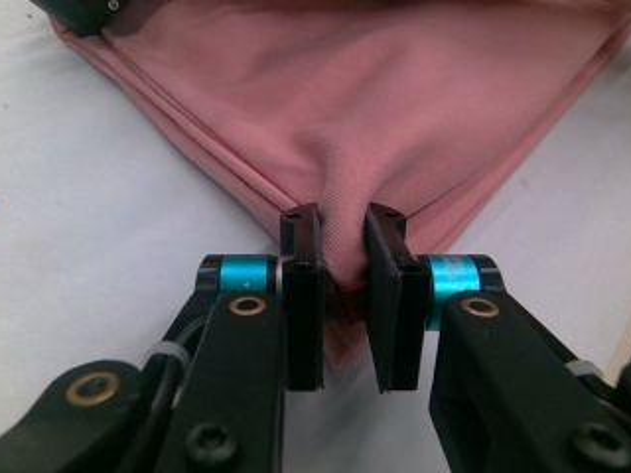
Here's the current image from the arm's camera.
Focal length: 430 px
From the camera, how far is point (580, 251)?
13.5 cm
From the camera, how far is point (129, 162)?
12.9 cm
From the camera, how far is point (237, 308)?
6.9 cm
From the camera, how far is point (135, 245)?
11.3 cm
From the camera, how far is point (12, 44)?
15.1 cm
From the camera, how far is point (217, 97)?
12.7 cm
